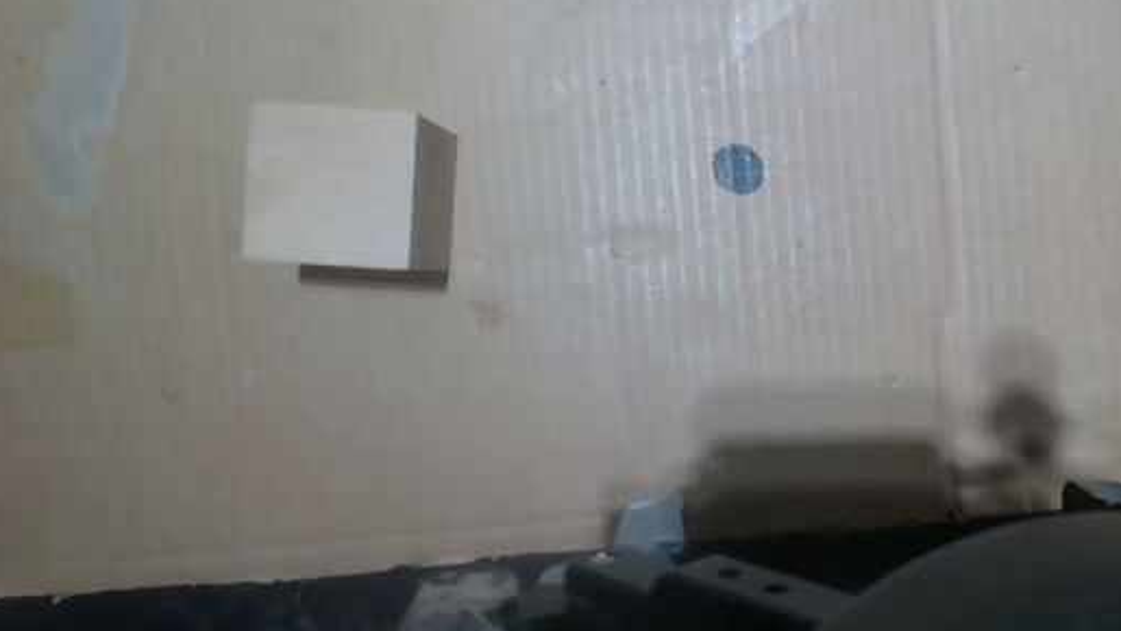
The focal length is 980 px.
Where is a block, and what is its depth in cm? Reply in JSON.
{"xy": [351, 166], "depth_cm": 35.5}
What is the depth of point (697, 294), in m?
0.417
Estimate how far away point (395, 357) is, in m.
0.418
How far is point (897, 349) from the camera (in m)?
0.416
